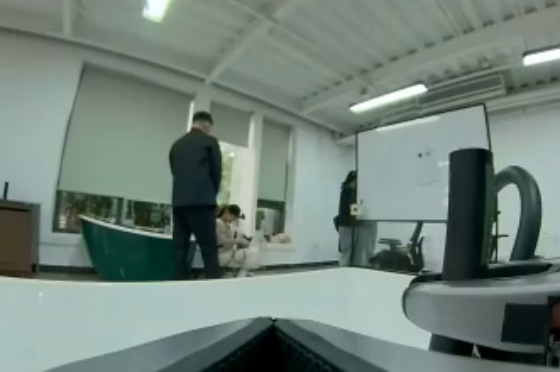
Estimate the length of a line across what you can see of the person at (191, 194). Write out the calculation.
Physical span ≈ 39.7 cm
Edge pixels: (171, 194), (217, 194)
Span in the image = 217 − 171 = 46 px
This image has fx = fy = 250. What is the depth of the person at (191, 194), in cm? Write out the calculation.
Depth = focal length × physical span / span in the image = 250 × 39.7 / 46 = 215.8 cm
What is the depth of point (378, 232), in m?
3.02
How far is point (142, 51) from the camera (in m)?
2.69
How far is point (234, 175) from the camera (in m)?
3.83
